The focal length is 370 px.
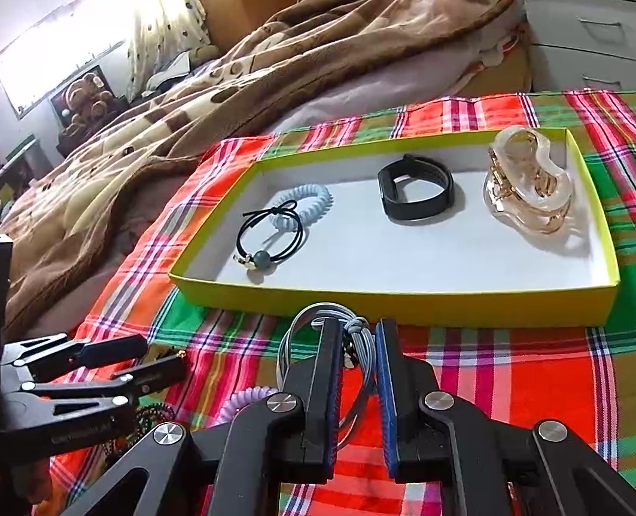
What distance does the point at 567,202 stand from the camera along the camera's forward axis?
0.553ft

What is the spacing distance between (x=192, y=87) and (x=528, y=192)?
46.85 inches

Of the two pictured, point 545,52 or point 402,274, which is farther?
point 545,52

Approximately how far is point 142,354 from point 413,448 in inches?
9.53

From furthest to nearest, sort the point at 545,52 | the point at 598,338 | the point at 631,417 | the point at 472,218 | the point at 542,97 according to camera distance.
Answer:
1. the point at 545,52
2. the point at 542,97
3. the point at 472,218
4. the point at 598,338
5. the point at 631,417

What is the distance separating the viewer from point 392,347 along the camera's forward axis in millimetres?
101

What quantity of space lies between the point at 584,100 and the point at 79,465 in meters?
0.55

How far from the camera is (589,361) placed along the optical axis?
135mm

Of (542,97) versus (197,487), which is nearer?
(197,487)

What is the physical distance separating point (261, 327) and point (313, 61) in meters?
0.56

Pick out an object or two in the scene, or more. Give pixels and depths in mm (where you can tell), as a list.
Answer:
- yellow tray [478,304]: 158 mm
- bright window [59,46]
- rumpled brown blanket [250,76]
- grey nightstand [603,28]: 488 mm

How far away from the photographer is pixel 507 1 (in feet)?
2.03

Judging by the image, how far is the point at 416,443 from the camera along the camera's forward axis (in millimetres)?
70

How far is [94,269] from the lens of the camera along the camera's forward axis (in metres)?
0.52

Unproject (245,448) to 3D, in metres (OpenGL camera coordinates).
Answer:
(-0.015, -0.038, -0.066)

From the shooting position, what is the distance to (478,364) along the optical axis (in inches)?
6.38

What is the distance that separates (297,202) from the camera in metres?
0.31

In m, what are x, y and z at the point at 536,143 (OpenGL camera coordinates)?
(0.145, 0.076, -0.207)
